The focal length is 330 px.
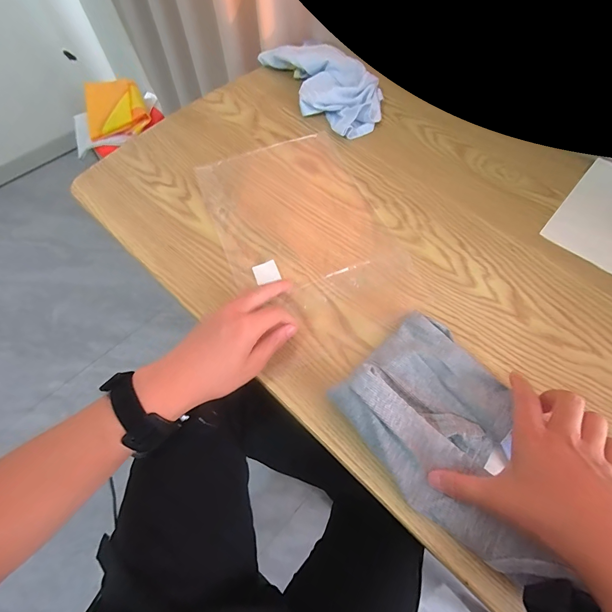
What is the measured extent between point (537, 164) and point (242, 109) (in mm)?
505

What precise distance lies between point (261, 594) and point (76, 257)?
1.522m

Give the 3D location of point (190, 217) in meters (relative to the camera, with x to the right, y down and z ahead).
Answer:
(-0.165, -0.127, 0.477)

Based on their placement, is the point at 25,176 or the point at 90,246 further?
the point at 25,176

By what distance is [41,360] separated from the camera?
1.175 metres

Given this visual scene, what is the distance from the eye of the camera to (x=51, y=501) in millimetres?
271

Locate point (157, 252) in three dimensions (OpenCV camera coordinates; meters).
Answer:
(-0.197, -0.072, 0.445)

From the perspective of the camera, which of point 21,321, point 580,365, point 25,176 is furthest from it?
point 25,176

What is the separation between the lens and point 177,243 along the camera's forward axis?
1.486 feet

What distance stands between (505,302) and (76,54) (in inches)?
102.36

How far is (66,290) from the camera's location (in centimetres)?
141.0

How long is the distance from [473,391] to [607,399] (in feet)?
0.471

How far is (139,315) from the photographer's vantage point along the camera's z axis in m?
1.261

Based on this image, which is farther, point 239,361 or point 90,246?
point 90,246

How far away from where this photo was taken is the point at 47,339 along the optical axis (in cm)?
117.9

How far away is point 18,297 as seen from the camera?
1466 millimetres

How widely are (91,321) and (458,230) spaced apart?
1.258 m

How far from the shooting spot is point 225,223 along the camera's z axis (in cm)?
46.6

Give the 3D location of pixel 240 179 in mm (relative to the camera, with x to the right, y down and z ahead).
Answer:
(-99, -189, 501)

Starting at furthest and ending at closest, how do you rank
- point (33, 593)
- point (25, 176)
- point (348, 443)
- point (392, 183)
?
point (25, 176) > point (33, 593) > point (392, 183) > point (348, 443)

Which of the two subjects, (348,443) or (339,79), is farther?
(339,79)

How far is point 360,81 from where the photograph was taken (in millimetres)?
577

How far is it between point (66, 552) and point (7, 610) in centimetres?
14.4
